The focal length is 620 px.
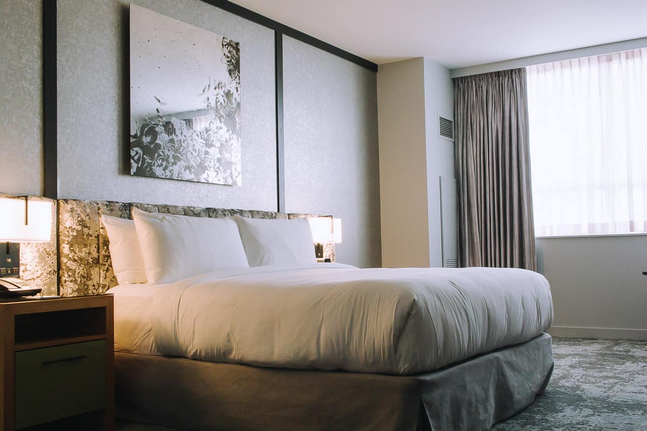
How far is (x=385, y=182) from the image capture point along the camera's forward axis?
6.46m

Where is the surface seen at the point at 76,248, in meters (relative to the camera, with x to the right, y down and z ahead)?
(-1.32, 0.17, 3.33)

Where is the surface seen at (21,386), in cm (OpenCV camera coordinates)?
(-122, 69, 251)

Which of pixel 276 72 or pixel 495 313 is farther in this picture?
pixel 276 72

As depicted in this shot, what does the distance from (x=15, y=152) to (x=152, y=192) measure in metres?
0.93

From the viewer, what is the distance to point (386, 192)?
21.2 ft

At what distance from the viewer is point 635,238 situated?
5.77m

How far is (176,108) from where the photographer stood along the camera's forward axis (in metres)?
4.16

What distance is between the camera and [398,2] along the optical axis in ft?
15.8

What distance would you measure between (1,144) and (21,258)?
1.94 ft

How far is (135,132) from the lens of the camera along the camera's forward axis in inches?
152

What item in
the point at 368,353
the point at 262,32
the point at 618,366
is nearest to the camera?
the point at 368,353

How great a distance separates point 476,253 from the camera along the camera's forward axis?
21.4 feet

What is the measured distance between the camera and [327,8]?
492cm

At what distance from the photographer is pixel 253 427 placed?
2592mm

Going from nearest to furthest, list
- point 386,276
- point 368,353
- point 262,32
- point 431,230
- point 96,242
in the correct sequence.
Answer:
1. point 368,353
2. point 386,276
3. point 96,242
4. point 262,32
5. point 431,230

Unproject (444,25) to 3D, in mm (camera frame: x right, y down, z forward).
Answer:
(1035, -1638, 5348)

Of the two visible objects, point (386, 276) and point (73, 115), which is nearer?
point (386, 276)

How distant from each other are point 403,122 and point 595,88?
1.89 m

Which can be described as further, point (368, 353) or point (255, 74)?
point (255, 74)

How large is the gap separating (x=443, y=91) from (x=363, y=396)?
16.1 ft

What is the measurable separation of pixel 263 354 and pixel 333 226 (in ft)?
8.76

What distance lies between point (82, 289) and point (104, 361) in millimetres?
642
